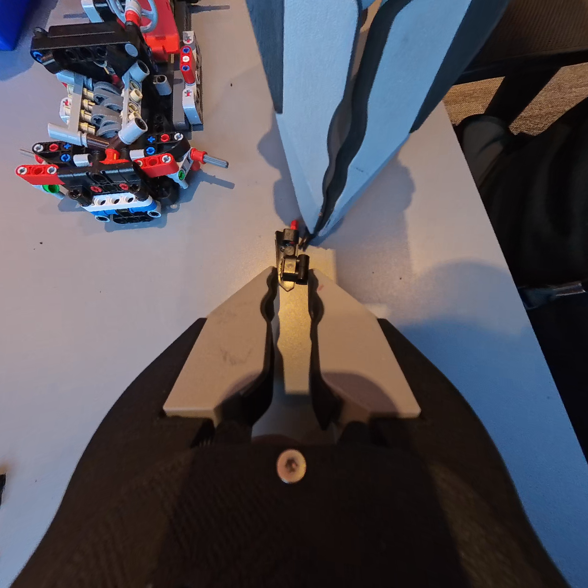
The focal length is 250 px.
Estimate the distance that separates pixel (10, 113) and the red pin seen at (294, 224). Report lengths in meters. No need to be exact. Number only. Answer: 0.23
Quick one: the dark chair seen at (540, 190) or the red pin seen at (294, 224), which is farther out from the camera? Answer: dark chair
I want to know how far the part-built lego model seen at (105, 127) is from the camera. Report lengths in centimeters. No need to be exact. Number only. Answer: 14
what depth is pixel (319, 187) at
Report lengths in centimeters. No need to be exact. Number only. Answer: 12
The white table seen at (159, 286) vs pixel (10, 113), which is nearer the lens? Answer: white table seen at (159, 286)
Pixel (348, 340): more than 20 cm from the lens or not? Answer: No.
